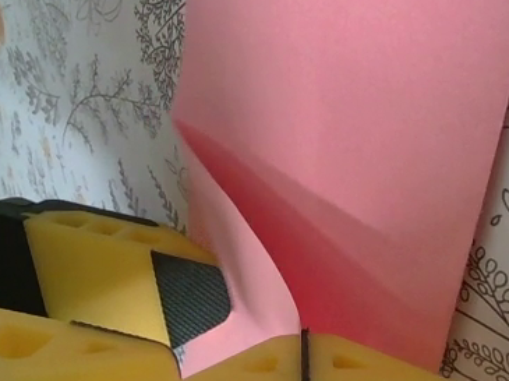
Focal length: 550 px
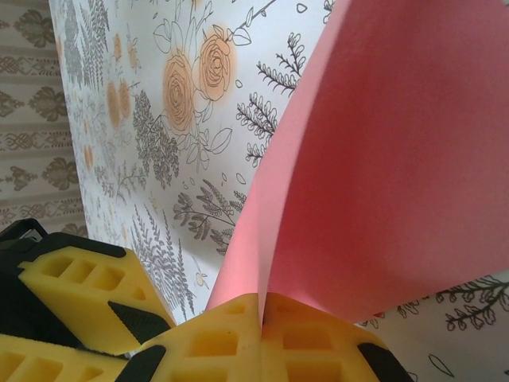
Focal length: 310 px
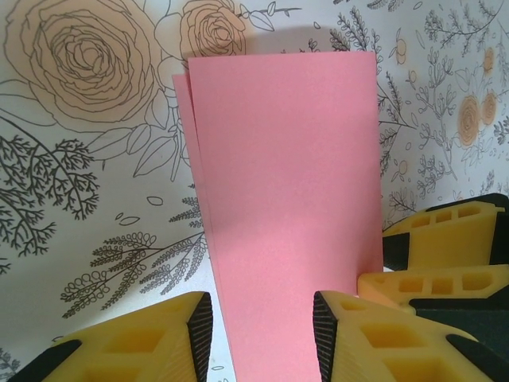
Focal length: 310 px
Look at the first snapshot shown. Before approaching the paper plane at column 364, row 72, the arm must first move 0.010 m to the right and 0.045 m up.
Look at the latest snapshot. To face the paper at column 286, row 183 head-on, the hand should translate 0.010 m to the right and 0.018 m up.
